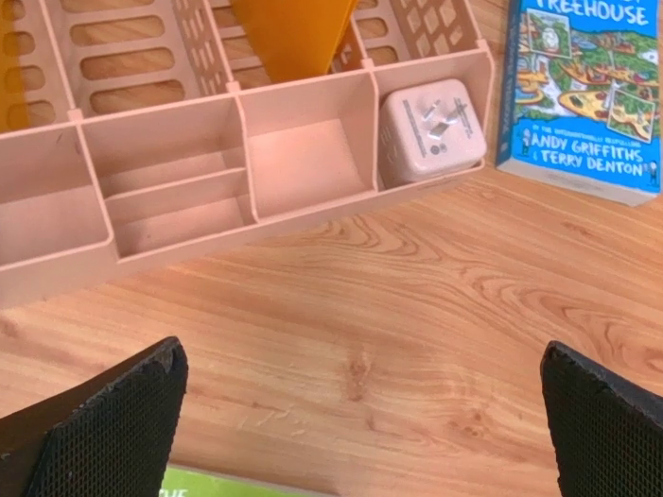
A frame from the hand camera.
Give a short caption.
Pink desk organizer and book on a wooden table
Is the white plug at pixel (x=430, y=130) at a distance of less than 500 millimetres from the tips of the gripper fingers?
Yes
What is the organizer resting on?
A wood-grain surface
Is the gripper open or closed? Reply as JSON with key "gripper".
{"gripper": "open"}
